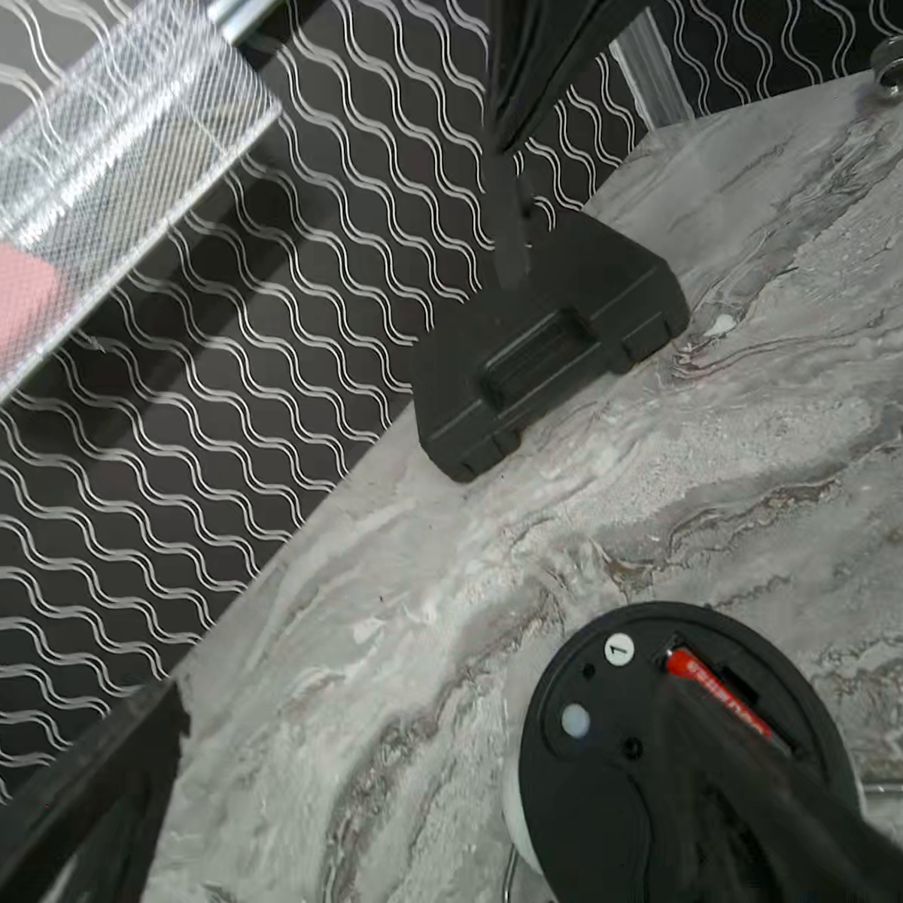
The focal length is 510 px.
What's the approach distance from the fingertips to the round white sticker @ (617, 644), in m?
0.099 m.
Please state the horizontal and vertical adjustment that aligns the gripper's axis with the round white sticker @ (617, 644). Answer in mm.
Right by 87 mm, then down by 96 mm.
